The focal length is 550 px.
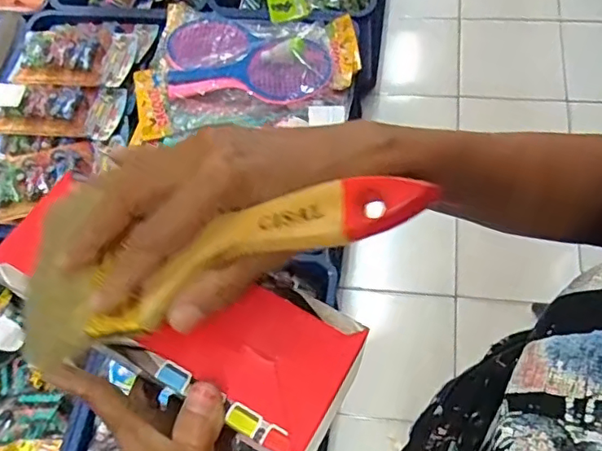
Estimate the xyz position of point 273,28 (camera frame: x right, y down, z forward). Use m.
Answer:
(-0.066, -0.471, 1.333)

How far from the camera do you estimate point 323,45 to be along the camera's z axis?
1.276 meters

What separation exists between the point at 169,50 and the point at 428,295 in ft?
2.779

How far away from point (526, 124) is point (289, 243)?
1.620 m

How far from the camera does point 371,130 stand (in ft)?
0.877

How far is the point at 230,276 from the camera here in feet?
0.774

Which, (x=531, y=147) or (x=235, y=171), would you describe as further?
(x=531, y=147)

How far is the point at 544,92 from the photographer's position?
1.775 metres

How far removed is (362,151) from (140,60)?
1223 millimetres

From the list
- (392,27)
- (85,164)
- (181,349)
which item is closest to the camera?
(181,349)

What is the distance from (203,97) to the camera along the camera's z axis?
124.4 centimetres

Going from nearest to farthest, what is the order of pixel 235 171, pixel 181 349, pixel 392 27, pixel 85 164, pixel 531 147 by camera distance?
pixel 235 171 < pixel 181 349 < pixel 531 147 < pixel 85 164 < pixel 392 27

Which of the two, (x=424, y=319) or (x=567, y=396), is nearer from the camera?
(x=567, y=396)

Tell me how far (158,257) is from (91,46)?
1.256 meters

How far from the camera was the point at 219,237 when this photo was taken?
232 millimetres

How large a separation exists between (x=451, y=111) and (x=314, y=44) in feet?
1.914

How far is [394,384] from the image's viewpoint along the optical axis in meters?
1.409

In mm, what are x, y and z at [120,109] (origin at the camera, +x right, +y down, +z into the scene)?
(-418, -270, 1312)

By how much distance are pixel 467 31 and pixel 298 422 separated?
170.8cm

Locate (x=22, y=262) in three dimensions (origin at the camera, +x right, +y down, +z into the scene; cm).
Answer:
(-13.9, 1.9, 28.4)

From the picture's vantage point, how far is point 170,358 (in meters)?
0.257

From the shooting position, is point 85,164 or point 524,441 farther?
point 85,164

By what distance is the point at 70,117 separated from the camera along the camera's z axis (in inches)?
49.36
